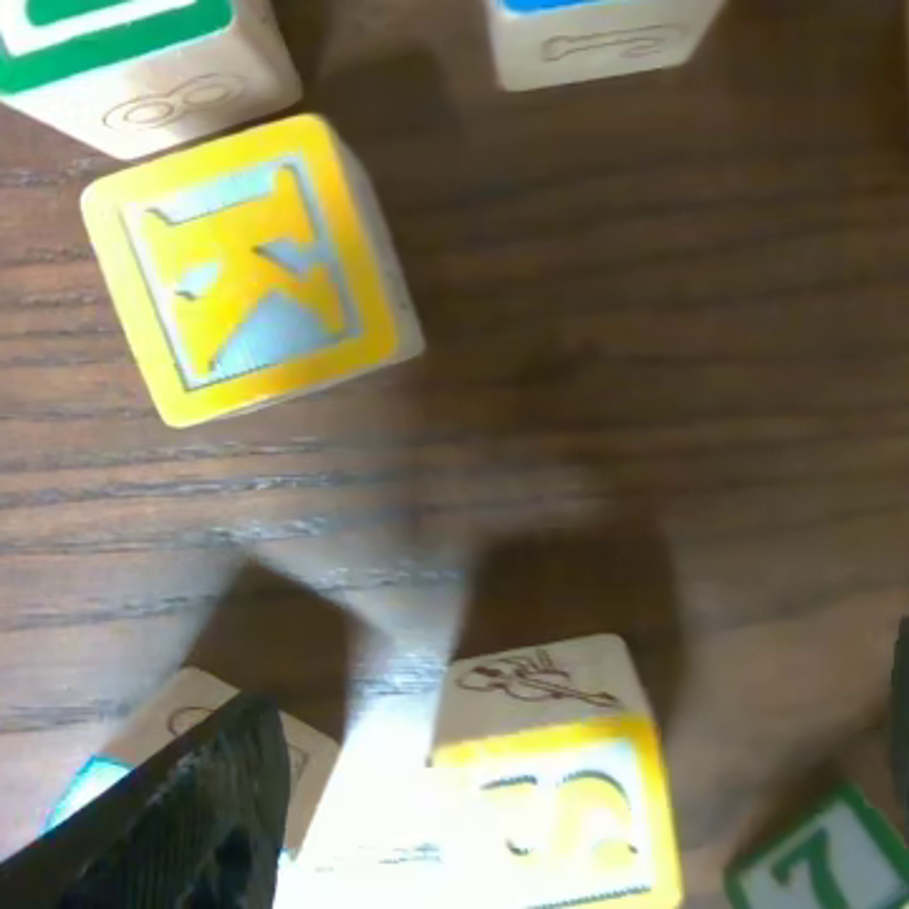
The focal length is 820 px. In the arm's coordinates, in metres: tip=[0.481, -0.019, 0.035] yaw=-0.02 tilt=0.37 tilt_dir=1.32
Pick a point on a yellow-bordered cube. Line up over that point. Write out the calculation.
Yellow-bordered cube: at (528, 743)
Spot straight below the gripper: (563, 710)
Gap right in the picture ≈ -0.005 m
Gap up in the picture ≈ -0.004 m
Picture right, in the arm's axes = (cos(yaw), sin(yaw)) = (cos(-0.02), sin(-0.02)) = (1.000, -0.020)
Picture up, in the arm's axes = (-sin(yaw), cos(yaw)) = (0.020, 1.000)
Move = gap right * picture right + gap up * picture up = -0.005 * (1.000, -0.020) + (-0.004) * (0.020, 1.000) = (-0.005, -0.004) m
Goal = tip + move = (0.481, -0.019) + (-0.005, -0.004) = (0.476, -0.023) m
Distance to move = sqrt((-0.005)^2 + (-0.004)^2) = 0.006 m
Already lined up (within 0.02 m)? 0.006 < 0.02, so yes
